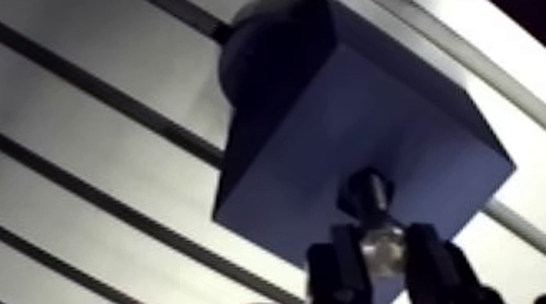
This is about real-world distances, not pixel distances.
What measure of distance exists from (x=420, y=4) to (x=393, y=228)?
0.113 meters

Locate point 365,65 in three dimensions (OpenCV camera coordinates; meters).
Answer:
(0.028, -0.026, 0.189)

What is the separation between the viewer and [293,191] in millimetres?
208

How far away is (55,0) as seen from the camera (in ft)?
0.824

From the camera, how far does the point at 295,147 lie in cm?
20.1

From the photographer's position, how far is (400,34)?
25.5 centimetres

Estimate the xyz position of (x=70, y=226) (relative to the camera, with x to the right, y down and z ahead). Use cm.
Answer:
(-9.9, 3.6, 30.1)

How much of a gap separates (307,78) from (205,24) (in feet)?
0.278

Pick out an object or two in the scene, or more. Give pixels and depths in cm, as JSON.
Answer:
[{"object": "bolt", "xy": [378, 238], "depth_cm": 17.3}]

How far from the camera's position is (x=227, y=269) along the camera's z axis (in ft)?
1.032

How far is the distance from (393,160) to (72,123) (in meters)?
0.149

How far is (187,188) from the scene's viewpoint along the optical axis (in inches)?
11.43

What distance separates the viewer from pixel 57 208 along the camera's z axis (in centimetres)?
29.7

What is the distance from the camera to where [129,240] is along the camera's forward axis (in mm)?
304

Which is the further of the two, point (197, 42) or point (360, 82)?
point (197, 42)

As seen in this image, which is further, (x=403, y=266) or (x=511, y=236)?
(x=511, y=236)

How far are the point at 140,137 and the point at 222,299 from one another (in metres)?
0.097

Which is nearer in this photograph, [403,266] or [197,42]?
[403,266]
